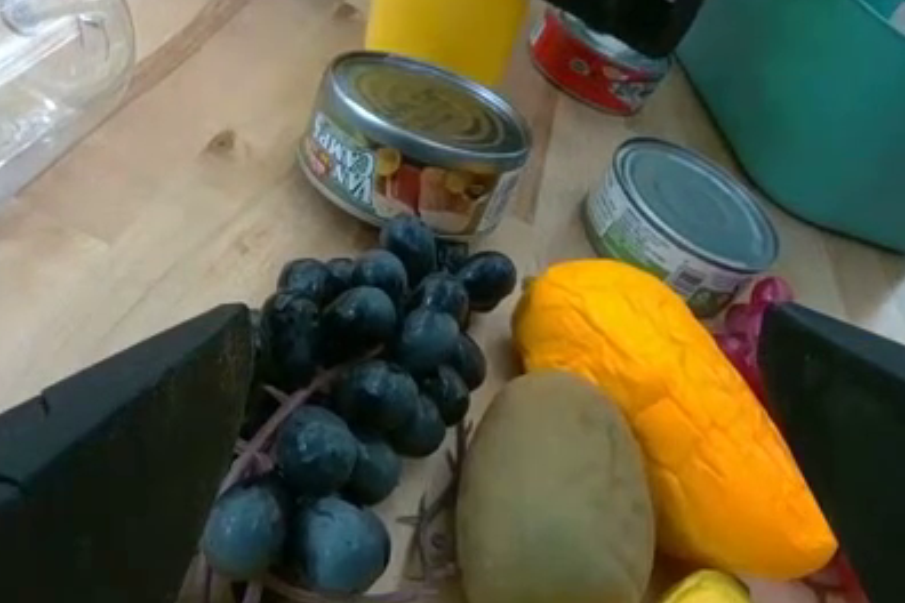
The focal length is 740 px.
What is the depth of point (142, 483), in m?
0.075
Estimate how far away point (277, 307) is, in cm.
19.1
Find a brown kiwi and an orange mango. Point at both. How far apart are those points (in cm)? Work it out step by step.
Brown kiwi: pixel (545, 483), depth ≈ 17.6 cm
Orange mango: pixel (679, 403), depth ≈ 21.0 cm
Offset across the image ≈ 4.4 cm
Depth offset = 21.0 − 17.6 = 3.4 cm
Total distance = √(offset across the image² + depth offset²) = √(4.4² + 3.4²) = 5.6 cm
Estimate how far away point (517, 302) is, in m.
0.259
